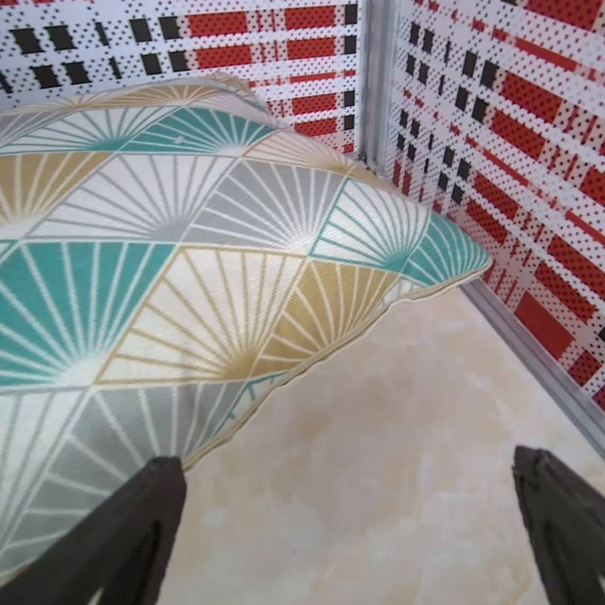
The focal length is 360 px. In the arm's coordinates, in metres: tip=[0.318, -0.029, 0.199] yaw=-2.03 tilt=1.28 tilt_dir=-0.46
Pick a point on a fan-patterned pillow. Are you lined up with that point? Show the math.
Fan-patterned pillow: pixel (106, 271)
Spot straight below the gripper: (347, 599)
Gap right in the picture ≈ -0.123 m
Gap up in the picture ≈ 0.099 m
Picture right, in the arm's axes = (cos(yaw), sin(yaw)) = (cos(-2.03), sin(-2.03)) = (-0.443, -0.896)
Picture up, in the arm's axes = (-sin(yaw), cos(yaw)) = (0.896, -0.443)
Move = gap right × picture right + gap up × picture up = -0.123 × (-0.443, -0.896) + 0.099 × (0.896, -0.443) = (0.143, 0.066) m
Target = tip + move = (0.318, -0.029) + (0.143, 0.066) = (0.461, 0.037) m
Length of the move = √(0.143² + 0.066²) = 0.157 m
Lined up (within 0.02 m)? 0.157 ≥ 0.02, so no
